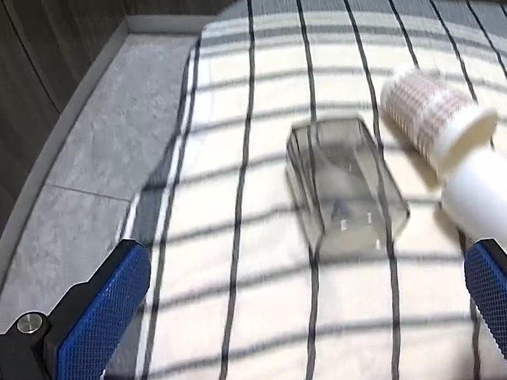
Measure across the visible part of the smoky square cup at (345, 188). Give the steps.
Real size ~ 10.8 cm
Opposite edges: (322, 118), (368, 253)
Size in pixels = sqrt((368 - 322)**2 + (253 - 118)**2) = 143 px
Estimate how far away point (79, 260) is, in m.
0.714
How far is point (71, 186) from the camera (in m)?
0.827
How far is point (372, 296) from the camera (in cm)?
25.3
